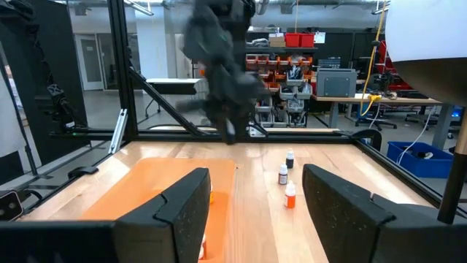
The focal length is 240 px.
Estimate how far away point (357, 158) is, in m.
0.643
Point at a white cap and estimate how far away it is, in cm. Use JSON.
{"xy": [282, 171], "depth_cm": 50.8}
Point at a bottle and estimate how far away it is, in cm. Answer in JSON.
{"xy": [290, 191], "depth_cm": 42.8}
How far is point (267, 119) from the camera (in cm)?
240.7
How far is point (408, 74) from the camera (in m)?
0.273
